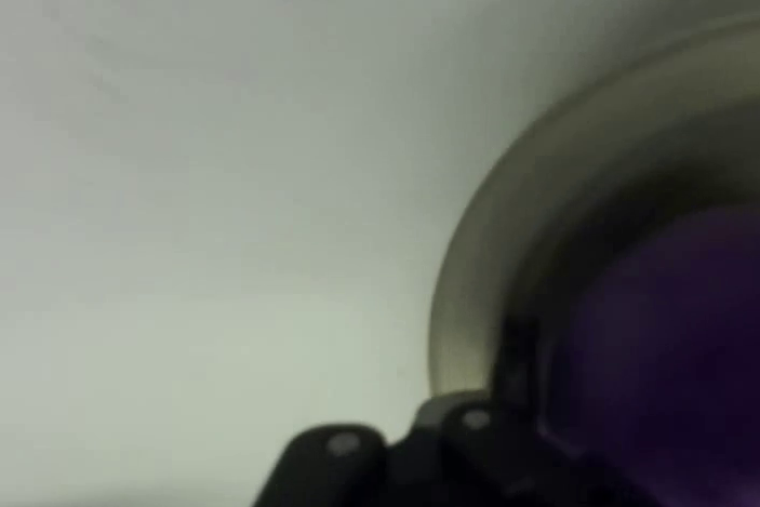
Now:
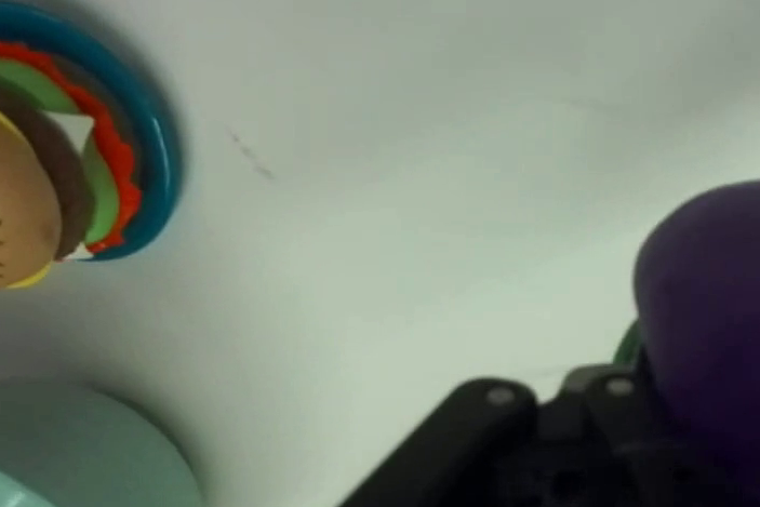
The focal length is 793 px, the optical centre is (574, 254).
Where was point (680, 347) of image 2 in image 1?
moved
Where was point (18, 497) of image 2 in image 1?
out of view
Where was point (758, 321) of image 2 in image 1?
moved
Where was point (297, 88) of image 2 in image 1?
out of view
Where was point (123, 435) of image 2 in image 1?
out of view
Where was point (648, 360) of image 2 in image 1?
on the gripper
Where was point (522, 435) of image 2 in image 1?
on the gripper
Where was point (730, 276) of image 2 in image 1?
moved
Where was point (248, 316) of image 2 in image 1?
out of view
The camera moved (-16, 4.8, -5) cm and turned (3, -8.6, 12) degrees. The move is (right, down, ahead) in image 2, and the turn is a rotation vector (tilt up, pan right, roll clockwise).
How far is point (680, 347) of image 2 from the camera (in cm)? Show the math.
In image 1: it moved, so can't triangulate
Depth ≈ 13.4 cm
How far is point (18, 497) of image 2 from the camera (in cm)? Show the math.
In image 1: out of view, so can't triangulate
Depth ≈ 36.1 cm
